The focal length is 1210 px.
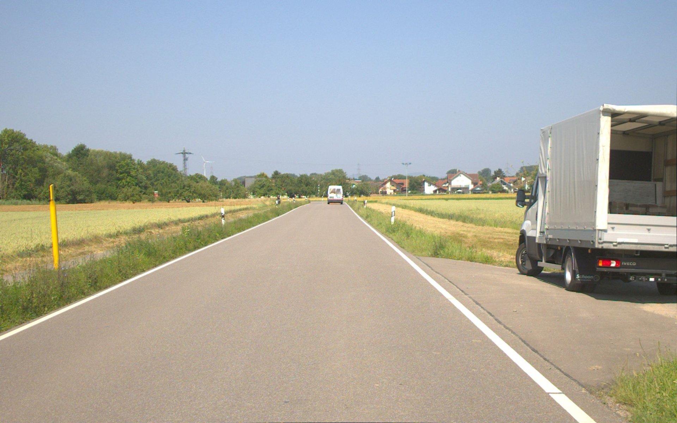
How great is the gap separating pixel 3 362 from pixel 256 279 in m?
9.40

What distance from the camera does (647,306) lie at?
1758cm

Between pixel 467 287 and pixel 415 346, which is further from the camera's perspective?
pixel 467 287

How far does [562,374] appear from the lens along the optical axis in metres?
10.1

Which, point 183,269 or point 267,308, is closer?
point 267,308

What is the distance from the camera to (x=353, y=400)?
8712 mm

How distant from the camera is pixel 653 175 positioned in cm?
2201

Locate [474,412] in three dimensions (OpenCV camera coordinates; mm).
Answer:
(959, 1413, 8378)

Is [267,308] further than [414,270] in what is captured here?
No

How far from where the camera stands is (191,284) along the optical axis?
20.1 m

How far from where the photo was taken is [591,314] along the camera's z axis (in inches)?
611

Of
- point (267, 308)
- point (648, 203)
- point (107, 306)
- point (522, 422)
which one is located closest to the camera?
point (522, 422)

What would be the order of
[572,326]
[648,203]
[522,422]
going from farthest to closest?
[648,203] > [572,326] > [522,422]

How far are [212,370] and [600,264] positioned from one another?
1029cm

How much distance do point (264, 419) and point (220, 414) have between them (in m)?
0.40

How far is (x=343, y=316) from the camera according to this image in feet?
47.3

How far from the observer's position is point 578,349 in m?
11.8

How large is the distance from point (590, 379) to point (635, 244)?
8.18 meters

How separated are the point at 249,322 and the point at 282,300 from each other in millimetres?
2600

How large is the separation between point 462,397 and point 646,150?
1420cm

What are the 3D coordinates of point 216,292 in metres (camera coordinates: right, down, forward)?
(-1.82, 1.28, 18.34)

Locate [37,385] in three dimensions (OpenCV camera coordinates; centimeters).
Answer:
(-244, 144, 986)

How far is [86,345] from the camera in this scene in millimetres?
12372
